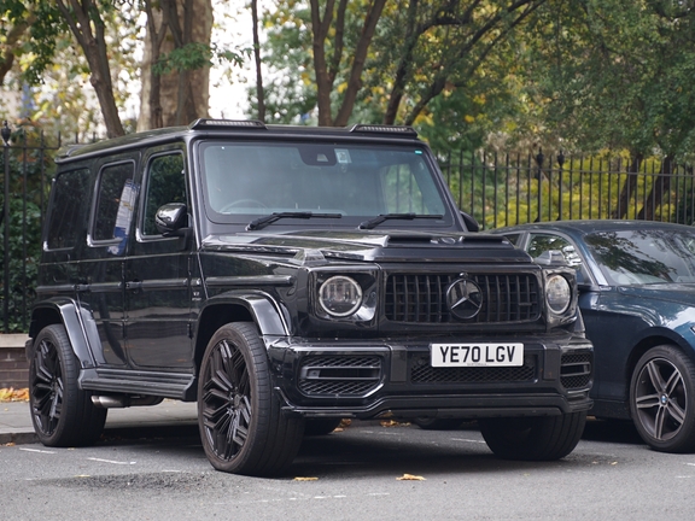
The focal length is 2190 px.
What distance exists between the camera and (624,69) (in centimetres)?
3159

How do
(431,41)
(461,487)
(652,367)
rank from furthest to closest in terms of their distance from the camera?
(431,41), (652,367), (461,487)

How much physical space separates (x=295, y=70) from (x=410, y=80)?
36.2m

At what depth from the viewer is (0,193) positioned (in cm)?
2311

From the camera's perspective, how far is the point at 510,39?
33386 millimetres

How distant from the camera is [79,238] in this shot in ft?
53.0

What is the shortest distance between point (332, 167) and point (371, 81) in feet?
69.1

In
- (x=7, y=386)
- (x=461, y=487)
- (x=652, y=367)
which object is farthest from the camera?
(x=7, y=386)

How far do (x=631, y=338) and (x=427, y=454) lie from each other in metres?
1.66

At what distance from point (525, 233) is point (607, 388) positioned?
7.93ft

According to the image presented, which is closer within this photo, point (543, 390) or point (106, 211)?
point (543, 390)

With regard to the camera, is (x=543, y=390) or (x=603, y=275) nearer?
(x=543, y=390)

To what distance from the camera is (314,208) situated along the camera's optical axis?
45.3ft

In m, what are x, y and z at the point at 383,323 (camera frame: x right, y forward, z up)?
(0.19, 11.73, -0.34)

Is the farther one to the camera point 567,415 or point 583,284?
point 583,284

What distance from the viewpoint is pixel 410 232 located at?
12469 mm

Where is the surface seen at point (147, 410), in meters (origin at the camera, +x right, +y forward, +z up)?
(-1.78, 19.57, -1.34)

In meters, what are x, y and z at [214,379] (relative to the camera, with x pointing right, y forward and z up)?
(-0.76, 12.49, -0.68)

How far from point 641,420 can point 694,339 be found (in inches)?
33.2

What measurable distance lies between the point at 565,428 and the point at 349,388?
2074mm

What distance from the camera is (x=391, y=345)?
11660 millimetres

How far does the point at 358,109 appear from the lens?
6385cm

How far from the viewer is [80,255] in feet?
52.5
